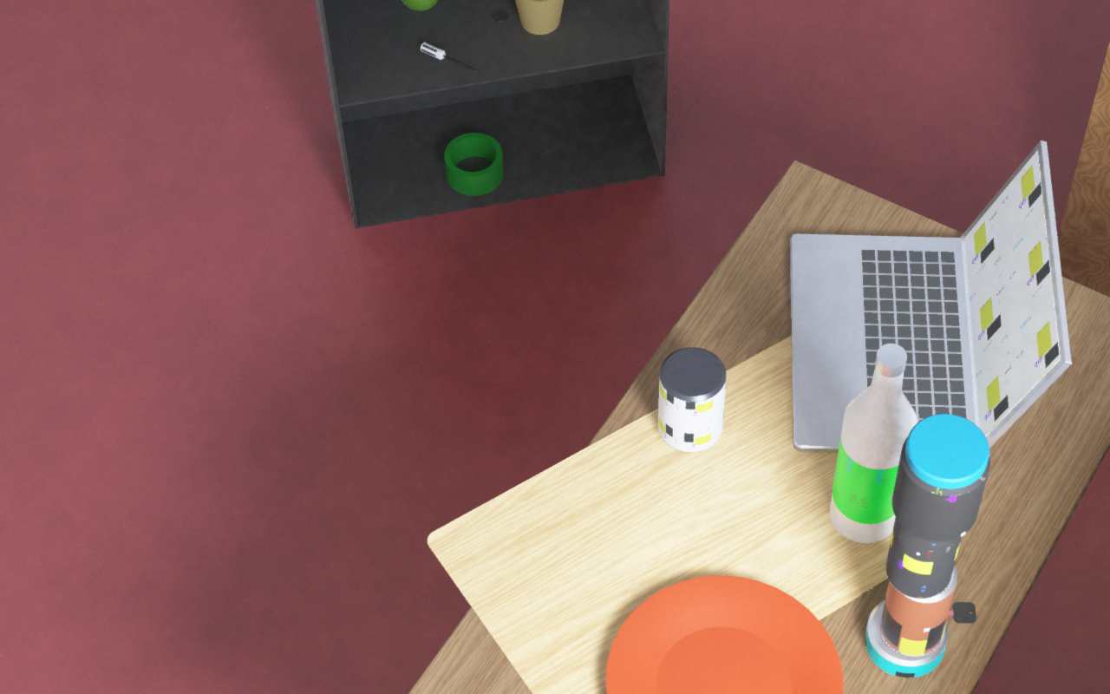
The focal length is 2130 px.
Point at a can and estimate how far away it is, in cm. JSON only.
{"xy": [691, 399], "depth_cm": 233.5}
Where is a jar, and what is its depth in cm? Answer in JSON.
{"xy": [941, 478], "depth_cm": 194.0}
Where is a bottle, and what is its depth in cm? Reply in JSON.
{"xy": [871, 452], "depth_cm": 220.3}
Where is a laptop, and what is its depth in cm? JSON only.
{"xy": [938, 310], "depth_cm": 251.7}
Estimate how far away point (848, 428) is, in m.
2.210
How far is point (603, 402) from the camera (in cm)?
326.1
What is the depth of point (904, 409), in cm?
218.3
